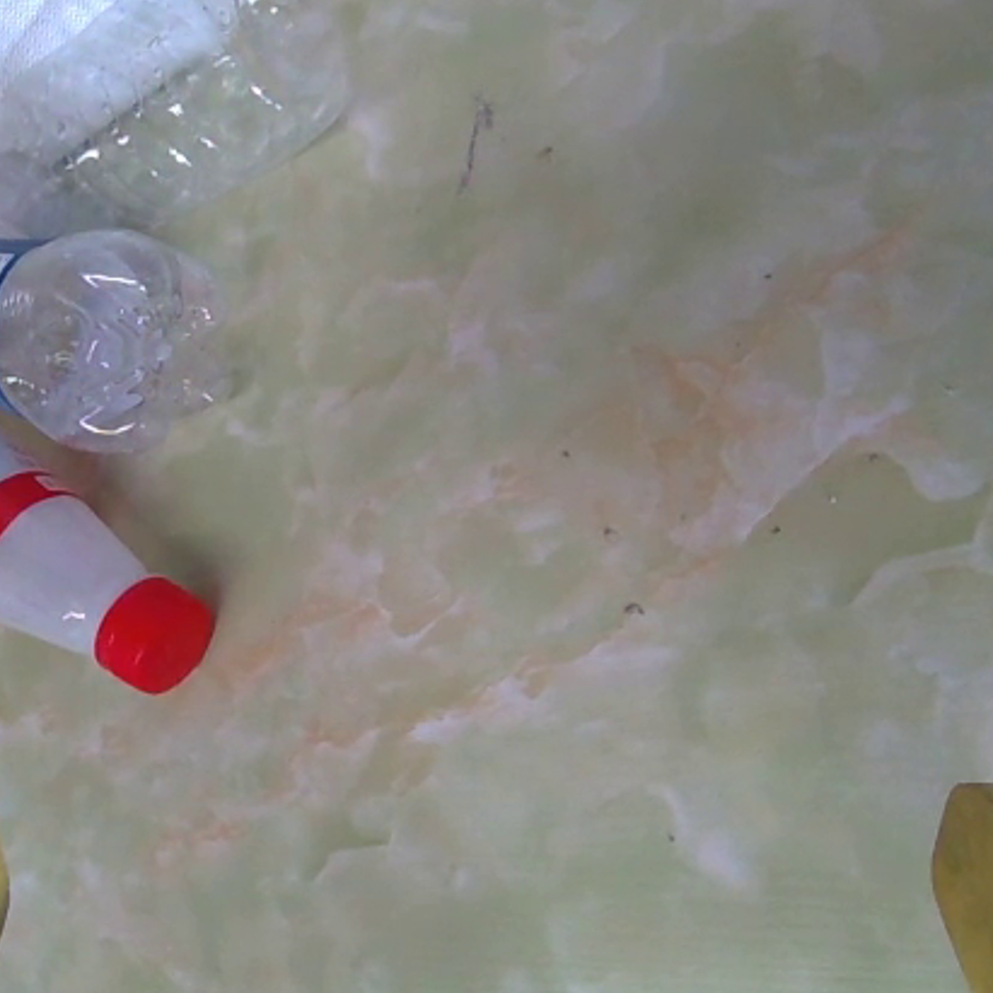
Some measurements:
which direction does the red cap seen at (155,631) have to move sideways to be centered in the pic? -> right
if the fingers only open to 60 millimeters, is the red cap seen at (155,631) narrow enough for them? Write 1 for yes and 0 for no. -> 1
